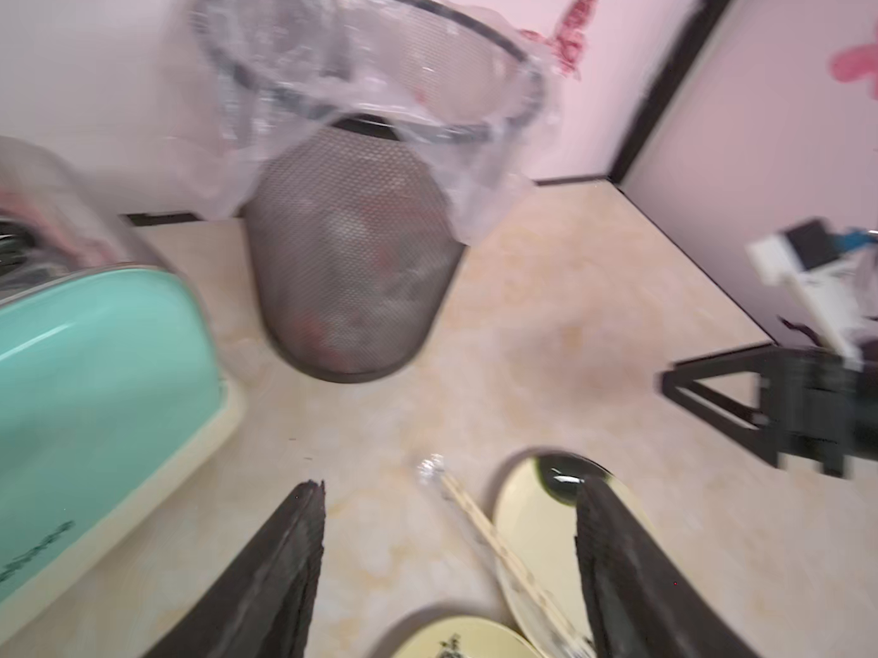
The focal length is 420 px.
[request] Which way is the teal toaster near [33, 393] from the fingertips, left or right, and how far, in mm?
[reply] 185 mm left.
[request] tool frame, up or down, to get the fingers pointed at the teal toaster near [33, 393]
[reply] Down.
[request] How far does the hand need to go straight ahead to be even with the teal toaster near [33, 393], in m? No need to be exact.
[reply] 0.08 m.
